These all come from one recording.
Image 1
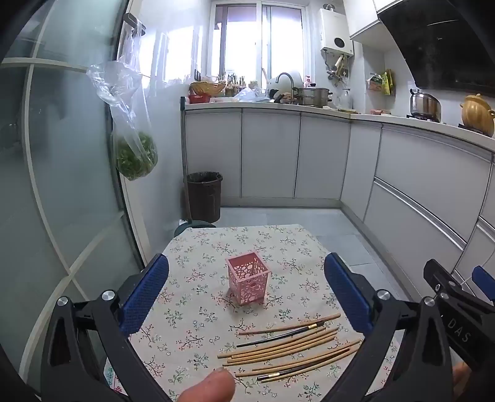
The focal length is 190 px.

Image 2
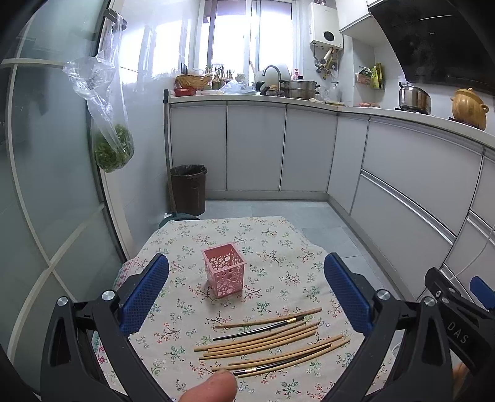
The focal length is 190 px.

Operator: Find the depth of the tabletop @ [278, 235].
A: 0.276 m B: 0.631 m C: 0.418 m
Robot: B
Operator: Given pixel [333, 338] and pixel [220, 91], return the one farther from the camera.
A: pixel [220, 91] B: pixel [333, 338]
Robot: A
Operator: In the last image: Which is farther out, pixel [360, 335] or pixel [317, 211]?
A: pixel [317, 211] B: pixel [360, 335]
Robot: A
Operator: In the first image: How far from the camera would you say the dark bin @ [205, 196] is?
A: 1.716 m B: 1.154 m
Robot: B
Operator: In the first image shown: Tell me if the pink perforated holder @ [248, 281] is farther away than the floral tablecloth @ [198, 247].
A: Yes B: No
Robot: B
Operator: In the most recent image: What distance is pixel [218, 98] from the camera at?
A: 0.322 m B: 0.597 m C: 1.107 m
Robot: C
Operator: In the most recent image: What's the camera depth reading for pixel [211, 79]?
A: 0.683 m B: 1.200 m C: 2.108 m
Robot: B
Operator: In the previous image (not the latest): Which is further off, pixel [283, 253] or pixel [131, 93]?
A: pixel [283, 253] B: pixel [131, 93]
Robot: A
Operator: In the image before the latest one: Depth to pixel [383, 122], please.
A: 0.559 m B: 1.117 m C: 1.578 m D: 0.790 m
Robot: D
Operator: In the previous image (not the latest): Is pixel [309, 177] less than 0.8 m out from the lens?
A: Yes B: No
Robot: B
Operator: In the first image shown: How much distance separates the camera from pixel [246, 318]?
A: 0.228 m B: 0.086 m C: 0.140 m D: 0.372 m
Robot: D
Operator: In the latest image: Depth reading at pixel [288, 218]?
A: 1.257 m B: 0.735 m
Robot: A
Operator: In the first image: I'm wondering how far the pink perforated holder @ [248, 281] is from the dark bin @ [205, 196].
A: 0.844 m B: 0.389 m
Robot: A
